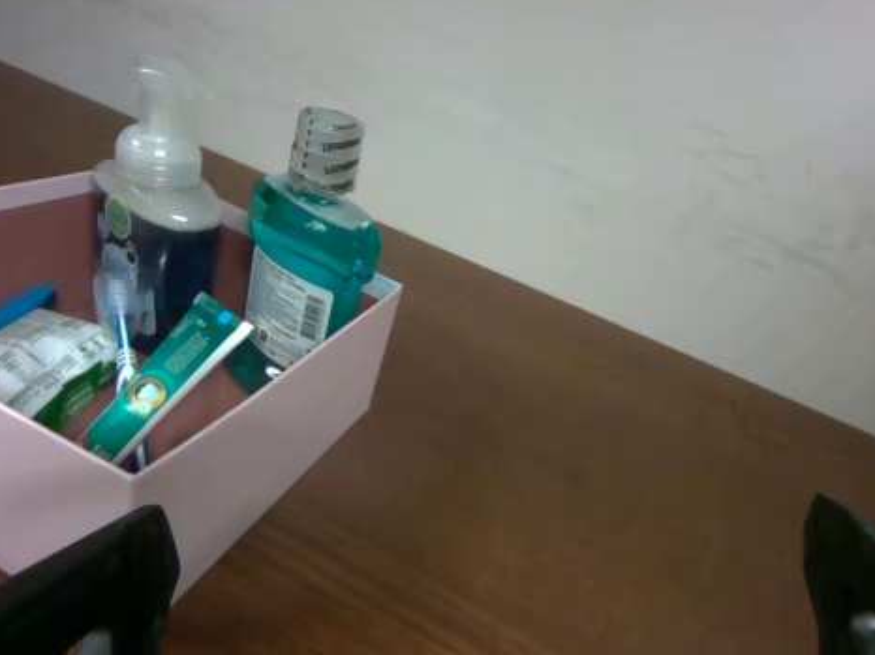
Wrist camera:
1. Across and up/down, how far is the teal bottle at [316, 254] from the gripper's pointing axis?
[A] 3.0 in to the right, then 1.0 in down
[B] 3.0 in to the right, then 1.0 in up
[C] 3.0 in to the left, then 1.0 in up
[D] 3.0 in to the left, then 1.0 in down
[D] 3.0 in to the left, then 1.0 in down
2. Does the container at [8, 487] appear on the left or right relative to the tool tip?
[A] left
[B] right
[A] left
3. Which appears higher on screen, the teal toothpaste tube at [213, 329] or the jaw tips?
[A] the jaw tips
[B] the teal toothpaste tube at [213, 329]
[B] the teal toothpaste tube at [213, 329]
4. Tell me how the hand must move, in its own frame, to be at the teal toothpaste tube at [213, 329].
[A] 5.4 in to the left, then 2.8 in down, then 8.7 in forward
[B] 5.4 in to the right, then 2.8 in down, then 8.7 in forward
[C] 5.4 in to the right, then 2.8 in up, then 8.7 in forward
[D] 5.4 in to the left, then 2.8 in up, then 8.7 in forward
[A] 5.4 in to the left, then 2.8 in down, then 8.7 in forward
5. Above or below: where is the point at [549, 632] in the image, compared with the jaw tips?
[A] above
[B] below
[B] below
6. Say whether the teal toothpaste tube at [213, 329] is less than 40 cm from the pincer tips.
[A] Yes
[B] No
[A] Yes
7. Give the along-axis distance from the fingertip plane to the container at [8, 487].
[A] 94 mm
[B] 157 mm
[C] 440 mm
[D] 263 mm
[A] 94 mm
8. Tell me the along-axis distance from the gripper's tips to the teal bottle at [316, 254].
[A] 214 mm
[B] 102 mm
[A] 214 mm
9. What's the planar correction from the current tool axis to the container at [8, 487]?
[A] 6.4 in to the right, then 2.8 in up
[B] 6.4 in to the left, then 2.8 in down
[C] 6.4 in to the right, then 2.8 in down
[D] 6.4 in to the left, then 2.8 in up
[B] 6.4 in to the left, then 2.8 in down
